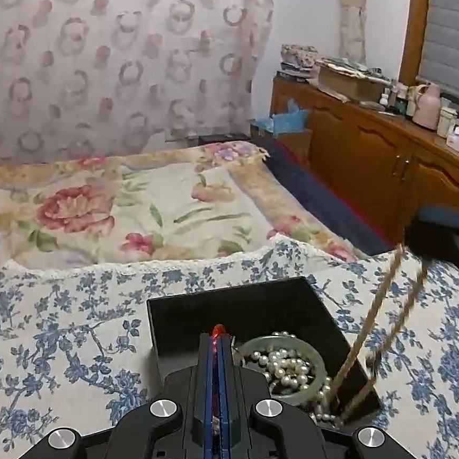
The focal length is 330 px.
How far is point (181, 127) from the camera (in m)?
1.94
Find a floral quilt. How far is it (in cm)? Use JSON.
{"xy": [51, 347], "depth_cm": 24.9}
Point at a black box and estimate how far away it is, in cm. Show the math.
Location: (261, 309)
Opposite edges: (150, 329), (337, 326)
Size in pixels = √((337 - 150)² + (329 - 326)²) = 187 px
Physical size ≈ 13.9 cm
Distance from the camera = focal length · physical size / size in pixels = 330 · 13.9 / 187 = 24.5 cm
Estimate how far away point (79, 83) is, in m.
1.52
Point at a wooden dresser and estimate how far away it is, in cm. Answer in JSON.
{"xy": [387, 166], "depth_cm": 133.8}
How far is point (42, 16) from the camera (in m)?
1.18
